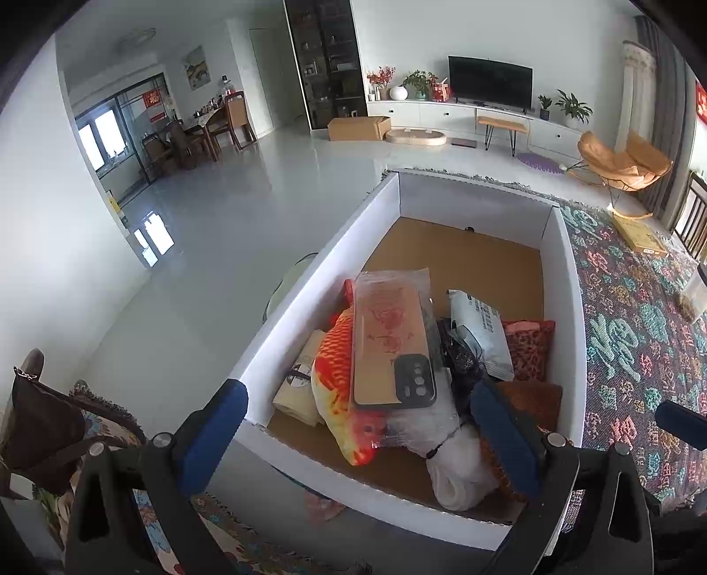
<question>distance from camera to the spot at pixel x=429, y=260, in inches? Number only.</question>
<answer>17.1</answer>
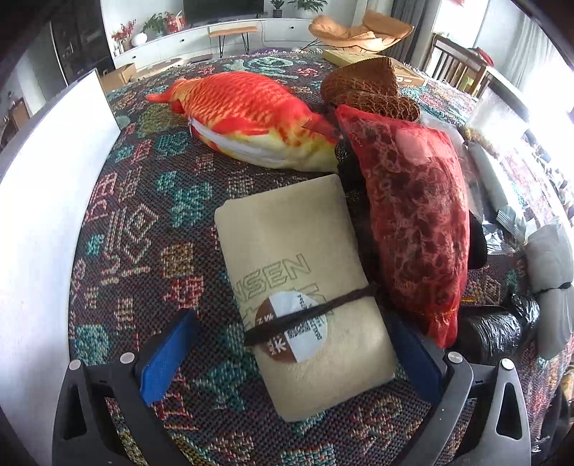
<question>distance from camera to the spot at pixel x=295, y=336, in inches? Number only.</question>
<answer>3.2</answer>
